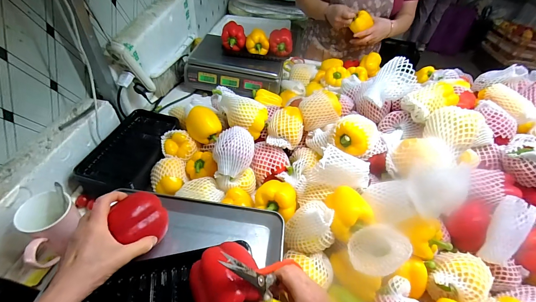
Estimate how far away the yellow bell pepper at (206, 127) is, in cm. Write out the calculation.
Endpoints: (203, 106), (203, 144)
Physical size ≈ 9.5 cm
Size in the image = 144 - 106 = 38 px
Focal length ≈ 250 px
Distance = focal length * physical size / size in the image = 250 * 9.5 / 38 = 62.5 cm
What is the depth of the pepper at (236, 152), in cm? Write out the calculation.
Endpoints: (234, 126), (234, 178)
Physical size ≈ 11.7 cm
Size in the image = 178 - 126 = 52 px
Distance = focal length * physical size / size in the image = 250 * 11.7 / 52 = 56.2 cm
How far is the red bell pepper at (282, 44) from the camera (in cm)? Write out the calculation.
Endpoints: (282, 28), (282, 57)
Physical size ≈ 10.4 cm
Size in the image = 57 - 28 = 29 px
Distance = focal length * physical size / size in the image = 250 * 10.4 / 29 = 89.7 cm
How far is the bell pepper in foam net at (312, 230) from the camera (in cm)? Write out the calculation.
Endpoints: (310, 201), (310, 254)
Physical size ≈ 10.0 cm
Size in the image = 254 - 201 = 53 px
Distance = focal length * physical size / size in the image = 250 * 10.0 / 53 = 47.2 cm
